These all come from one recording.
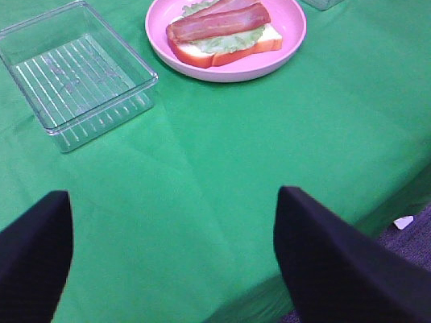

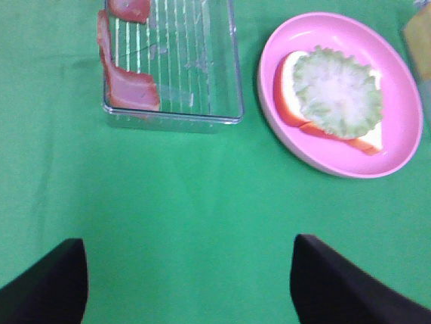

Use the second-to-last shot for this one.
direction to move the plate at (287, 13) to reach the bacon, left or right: left
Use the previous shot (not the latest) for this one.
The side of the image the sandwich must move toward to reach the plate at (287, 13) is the right.
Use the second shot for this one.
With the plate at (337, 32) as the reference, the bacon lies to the left in the picture.
